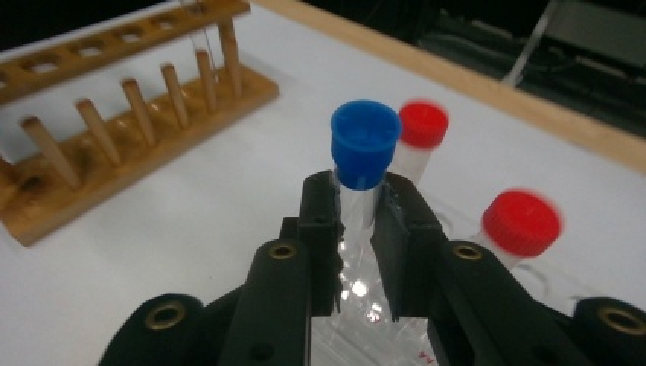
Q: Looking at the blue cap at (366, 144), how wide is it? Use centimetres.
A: 1.2 centimetres
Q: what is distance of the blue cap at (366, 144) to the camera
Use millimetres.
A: 63 millimetres
